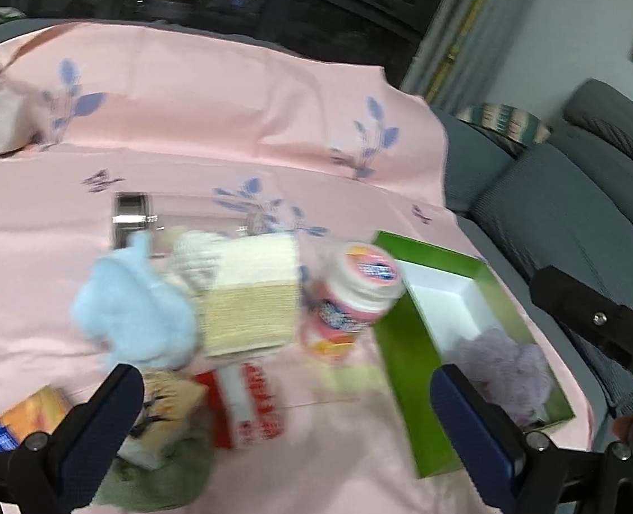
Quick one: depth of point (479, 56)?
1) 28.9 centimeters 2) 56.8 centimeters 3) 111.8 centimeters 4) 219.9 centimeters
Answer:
3) 111.8 centimeters
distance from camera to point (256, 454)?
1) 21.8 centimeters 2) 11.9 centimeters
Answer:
1) 21.8 centimeters
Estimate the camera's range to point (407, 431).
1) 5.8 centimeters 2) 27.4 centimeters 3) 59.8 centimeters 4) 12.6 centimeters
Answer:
2) 27.4 centimeters
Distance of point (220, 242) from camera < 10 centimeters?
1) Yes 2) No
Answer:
2) No
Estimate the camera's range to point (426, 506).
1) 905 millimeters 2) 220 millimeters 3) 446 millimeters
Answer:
2) 220 millimeters
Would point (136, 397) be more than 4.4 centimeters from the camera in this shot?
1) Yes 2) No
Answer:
1) Yes
